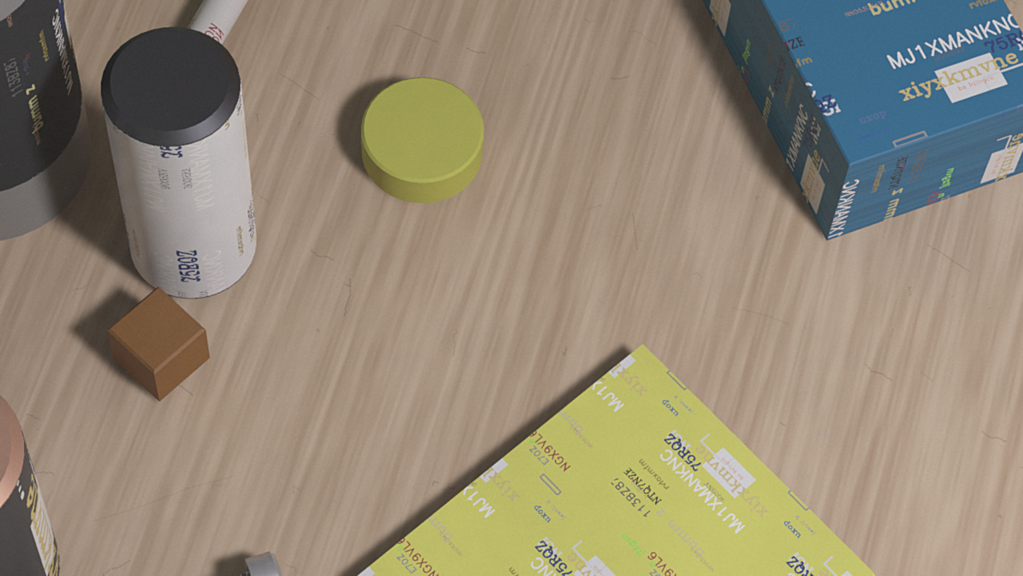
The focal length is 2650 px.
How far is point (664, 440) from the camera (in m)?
1.07
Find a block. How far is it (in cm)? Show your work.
Location: (158, 343)
Opposite edges: (130, 310), (187, 376)
Span in pixels = sqrt((187 - 130)^2 + (376 - 310)^2) = 87 px
Real span ≈ 3.6 cm
Distance from the camera = focal length * real span / span in pixels = 2650 * 3.6 / 87 = 109.7 cm
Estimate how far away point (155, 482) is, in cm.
107.2
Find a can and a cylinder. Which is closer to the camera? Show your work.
Can: pixel (181, 160), depth ≈ 100.5 cm
Cylinder: pixel (422, 140), depth ≈ 112.7 cm
Comparison: 100.5 < 112.7
Closer: can
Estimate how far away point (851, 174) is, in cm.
108.5
